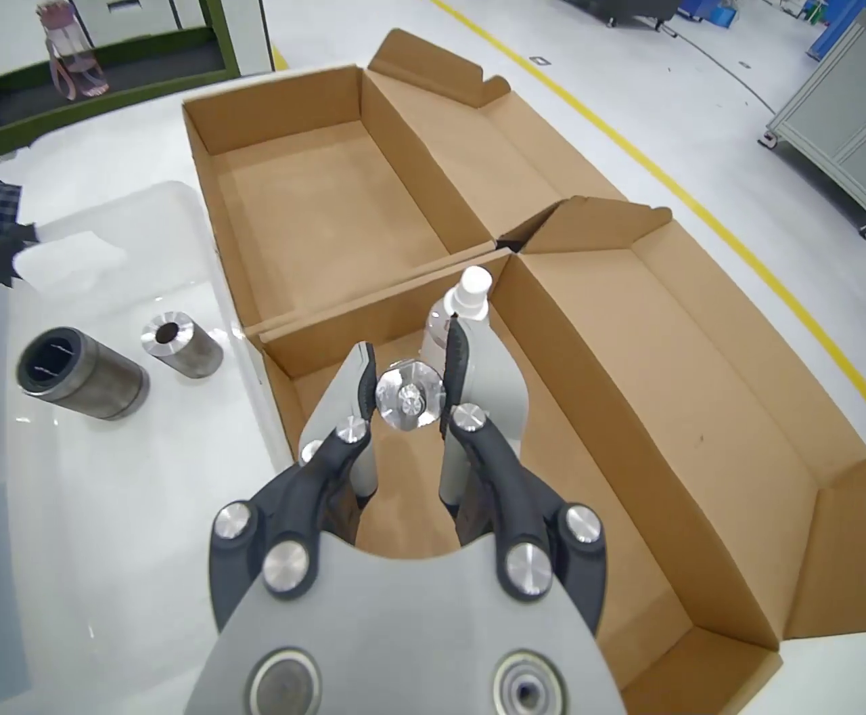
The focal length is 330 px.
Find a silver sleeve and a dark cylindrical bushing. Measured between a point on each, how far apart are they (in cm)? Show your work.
Silver sleeve: pixel (180, 344), depth ≈ 23.9 cm
Dark cylindrical bushing: pixel (80, 380), depth ≈ 21.2 cm
Difference in the image plane ≈ 6.0 cm
Depth difference = 23.9 - 21.2 = 2.7 cm
Total distance = √(difference in the image plane² + depth difference²) = √(6.0² + 2.7²) = 6.6 cm
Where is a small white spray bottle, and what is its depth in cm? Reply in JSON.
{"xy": [472, 287], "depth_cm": 16.5}
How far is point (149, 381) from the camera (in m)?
0.273
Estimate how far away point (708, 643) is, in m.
0.198
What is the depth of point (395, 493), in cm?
24.7
